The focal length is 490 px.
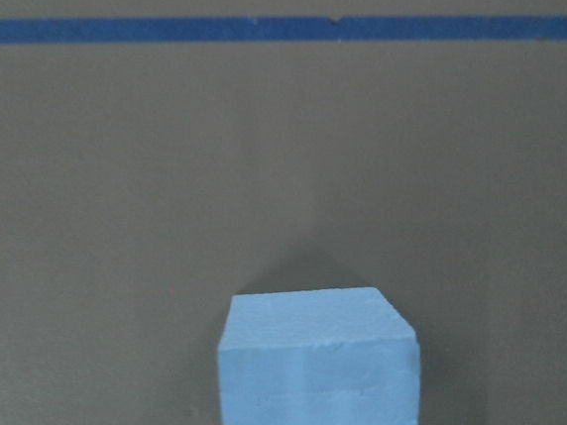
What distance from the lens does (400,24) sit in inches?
8.10

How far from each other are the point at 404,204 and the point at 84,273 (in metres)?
0.142

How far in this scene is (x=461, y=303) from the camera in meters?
0.210

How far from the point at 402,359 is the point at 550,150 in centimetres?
12.4

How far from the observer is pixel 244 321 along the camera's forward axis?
0.174m

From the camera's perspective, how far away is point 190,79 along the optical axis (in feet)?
0.689

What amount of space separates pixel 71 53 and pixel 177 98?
0.157 feet

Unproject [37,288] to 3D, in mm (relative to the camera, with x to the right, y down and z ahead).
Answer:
(-105, 33, 218)

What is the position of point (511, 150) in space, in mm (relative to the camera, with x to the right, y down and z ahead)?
(101, -28, 206)

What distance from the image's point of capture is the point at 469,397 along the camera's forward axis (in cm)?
21.2

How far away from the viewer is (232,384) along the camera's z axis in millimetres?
149

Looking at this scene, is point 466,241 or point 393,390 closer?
point 393,390

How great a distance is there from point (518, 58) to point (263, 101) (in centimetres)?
11.4

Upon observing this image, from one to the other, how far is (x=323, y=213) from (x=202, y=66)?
8.1cm

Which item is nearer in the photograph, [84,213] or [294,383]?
[294,383]

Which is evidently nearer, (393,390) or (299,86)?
(393,390)

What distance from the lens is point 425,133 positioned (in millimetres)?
208

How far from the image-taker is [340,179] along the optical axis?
21.0 cm

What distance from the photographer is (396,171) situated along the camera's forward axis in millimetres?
209

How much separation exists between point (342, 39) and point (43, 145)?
13.5cm

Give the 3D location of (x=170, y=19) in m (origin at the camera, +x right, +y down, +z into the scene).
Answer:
(-0.047, -0.082, 0.209)
